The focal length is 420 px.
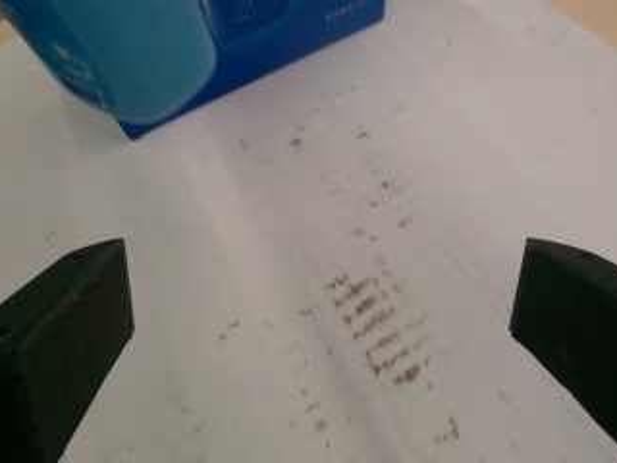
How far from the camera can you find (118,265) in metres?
0.087

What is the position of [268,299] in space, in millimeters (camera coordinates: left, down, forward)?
(25, 43, 262)

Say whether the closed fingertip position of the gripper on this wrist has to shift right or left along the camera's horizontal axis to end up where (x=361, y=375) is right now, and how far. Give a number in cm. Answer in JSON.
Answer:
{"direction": "right", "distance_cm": 2.8}

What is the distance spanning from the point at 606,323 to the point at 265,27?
31.3 cm

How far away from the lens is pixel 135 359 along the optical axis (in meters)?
0.251

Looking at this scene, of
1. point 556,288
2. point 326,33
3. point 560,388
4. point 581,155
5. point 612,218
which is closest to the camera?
point 556,288

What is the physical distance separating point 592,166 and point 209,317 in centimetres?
26.6

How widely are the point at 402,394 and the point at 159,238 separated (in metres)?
0.188

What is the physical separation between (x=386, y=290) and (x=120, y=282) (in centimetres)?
19.3

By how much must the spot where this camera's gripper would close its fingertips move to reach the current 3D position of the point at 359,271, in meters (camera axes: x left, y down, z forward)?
(-0.030, 0.018, 0.152)

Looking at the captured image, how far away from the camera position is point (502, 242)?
10.45 inches

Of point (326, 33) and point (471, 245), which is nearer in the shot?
point (471, 245)

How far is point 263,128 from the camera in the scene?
330 millimetres

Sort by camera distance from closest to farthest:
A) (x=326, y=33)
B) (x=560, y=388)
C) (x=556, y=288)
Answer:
(x=556, y=288)
(x=560, y=388)
(x=326, y=33)

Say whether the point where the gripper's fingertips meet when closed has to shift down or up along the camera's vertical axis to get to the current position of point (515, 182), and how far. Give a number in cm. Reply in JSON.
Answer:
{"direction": "up", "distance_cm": 3.9}

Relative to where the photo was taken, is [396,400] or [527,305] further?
[396,400]

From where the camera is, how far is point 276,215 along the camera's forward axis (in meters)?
0.291

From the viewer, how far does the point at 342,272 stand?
0.266 m

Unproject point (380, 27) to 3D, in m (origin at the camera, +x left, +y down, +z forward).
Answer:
(-0.063, -0.179, 0.371)

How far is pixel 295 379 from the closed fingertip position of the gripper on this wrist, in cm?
14.7

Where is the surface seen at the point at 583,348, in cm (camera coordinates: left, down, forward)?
(-5.1, 2.2, 8.1)

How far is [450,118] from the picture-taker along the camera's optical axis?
315 mm

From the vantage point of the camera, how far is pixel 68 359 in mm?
66

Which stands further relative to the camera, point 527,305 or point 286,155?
point 286,155

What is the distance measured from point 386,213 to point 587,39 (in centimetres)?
22.2

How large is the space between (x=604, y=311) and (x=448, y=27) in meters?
0.349

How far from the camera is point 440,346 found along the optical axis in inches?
9.41
